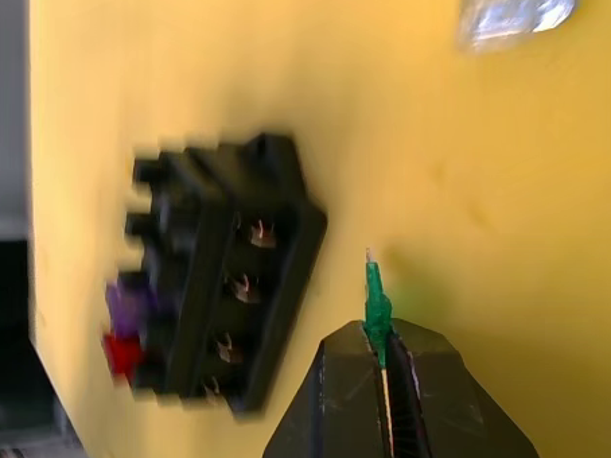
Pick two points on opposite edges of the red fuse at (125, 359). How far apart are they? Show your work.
Actual size ≈ 1.1 cm
Edge pixels: (120, 338), (131, 380)
Size in pixels = √((131 − 120)² + (380 − 338)²) = 43 px
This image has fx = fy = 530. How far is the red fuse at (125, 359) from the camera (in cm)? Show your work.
Depth = focal length × actual size ÷ size in pixels = 530 × 1.1 ÷ 43 = 13.6 cm
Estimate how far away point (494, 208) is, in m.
0.085
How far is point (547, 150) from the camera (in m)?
0.077
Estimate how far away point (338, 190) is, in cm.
11.7
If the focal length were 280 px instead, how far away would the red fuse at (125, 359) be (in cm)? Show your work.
Depth = focal length × actual size ÷ size in pixels = 280 × 1.1 ÷ 43 = 7.2 cm
